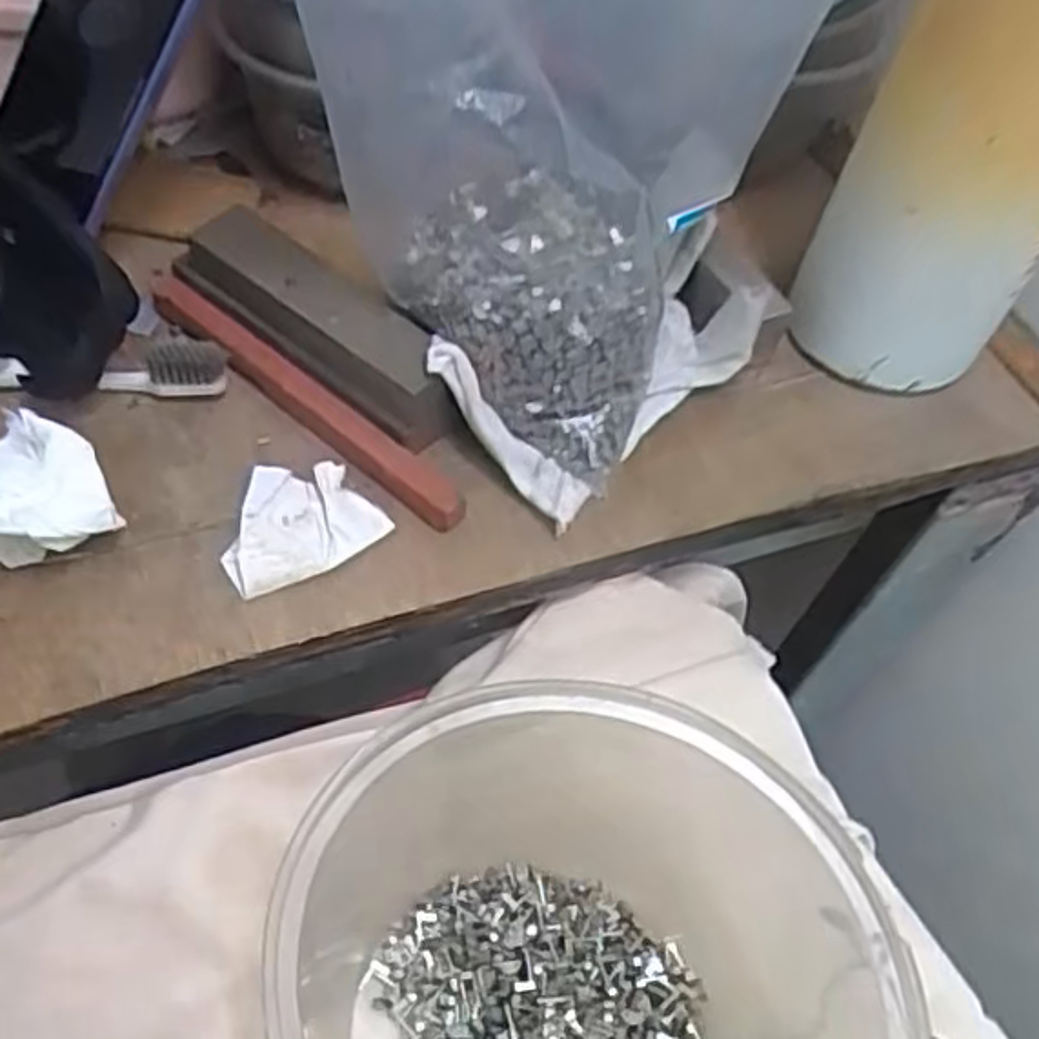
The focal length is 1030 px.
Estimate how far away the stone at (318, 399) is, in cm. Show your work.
Opposite edges: (158, 282), (461, 519)
Physical size ≈ 13.4 cm
Size in pixels = √((461 - 158)² + (519 - 282)²) = 385 px
Depth = focal length × physical size / size in pixels = 1030 × 13.4 / 385 = 35.8 cm
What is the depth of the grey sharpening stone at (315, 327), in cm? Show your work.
Opposite edges: (195, 232), (454, 424)
Physical size ≈ 11.3 cm
Size in pixels = √((454 - 195)² + (424 - 232)²) = 322 px
Depth = focal length × physical size / size in pixels = 1030 × 11.3 / 322 = 36.1 cm
